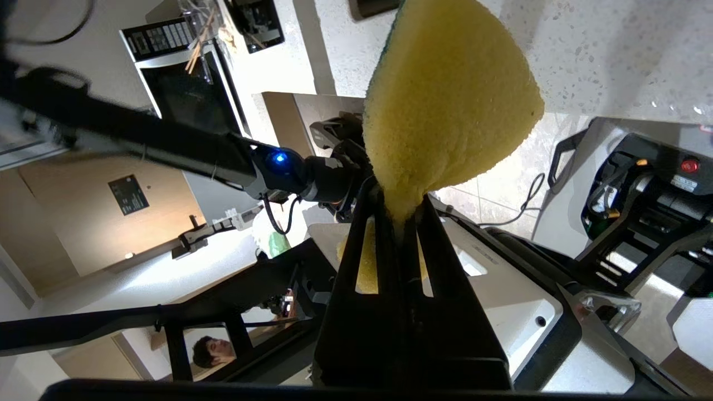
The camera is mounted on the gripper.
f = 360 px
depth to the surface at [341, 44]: 20.6 in
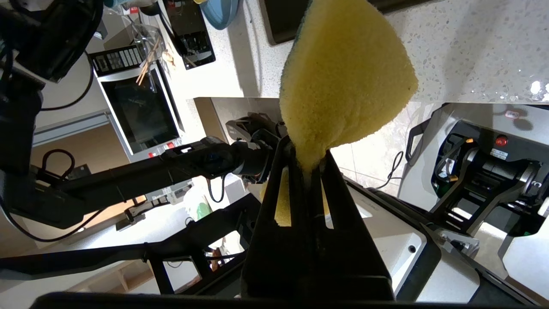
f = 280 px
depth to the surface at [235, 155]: 26.2 in
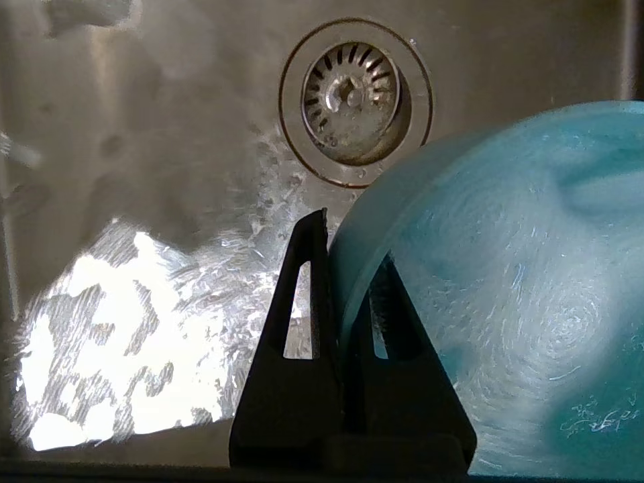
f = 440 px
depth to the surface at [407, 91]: 12.5 in
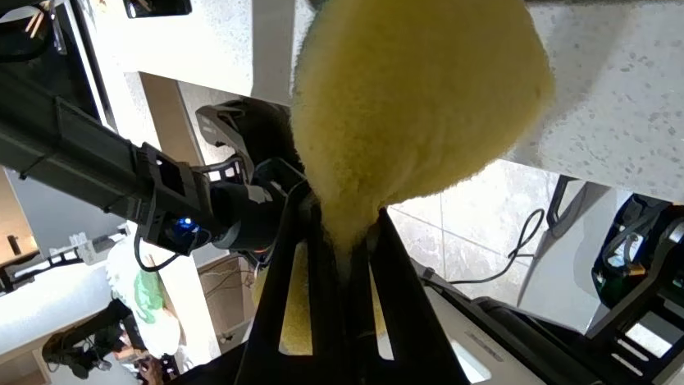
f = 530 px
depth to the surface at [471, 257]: 66.6 in
